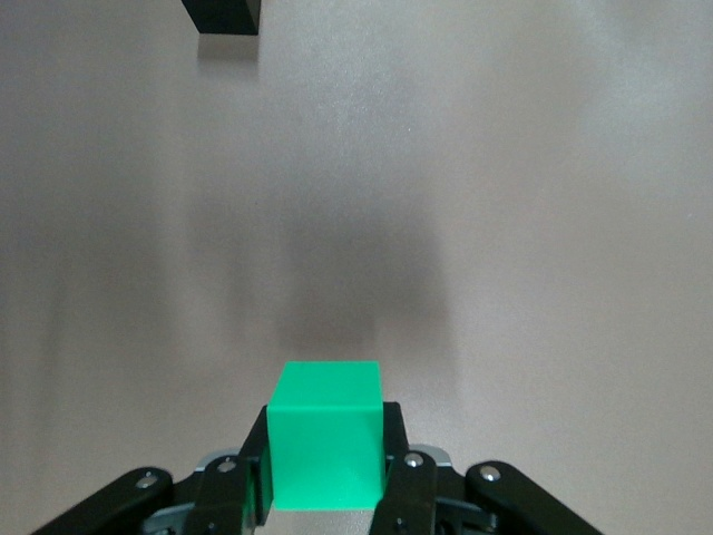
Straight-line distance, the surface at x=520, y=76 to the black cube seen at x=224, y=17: 17 cm.
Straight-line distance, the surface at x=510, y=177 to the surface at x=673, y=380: 14 cm.
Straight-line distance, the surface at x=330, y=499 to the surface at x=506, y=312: 14 cm.
